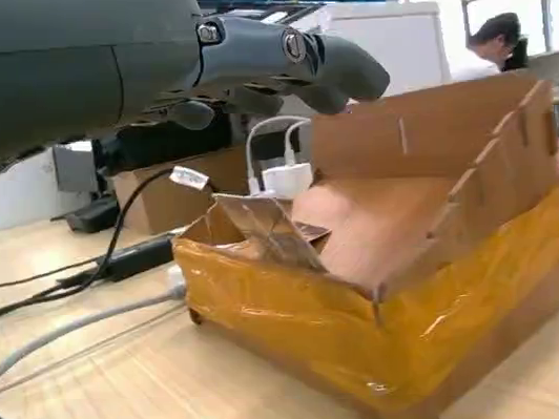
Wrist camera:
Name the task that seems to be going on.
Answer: Possibly reaching for something in an open box
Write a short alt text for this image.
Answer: A dark robotic hand reaches over an open cardboard box with shiny tape on a light wooden table, with cables nearby.
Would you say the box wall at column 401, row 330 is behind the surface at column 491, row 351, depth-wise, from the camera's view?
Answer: no
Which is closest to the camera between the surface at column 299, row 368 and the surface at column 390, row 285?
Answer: the surface at column 390, row 285
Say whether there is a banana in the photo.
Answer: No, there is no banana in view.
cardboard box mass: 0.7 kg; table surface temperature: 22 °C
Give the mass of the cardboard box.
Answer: 0.7 kg
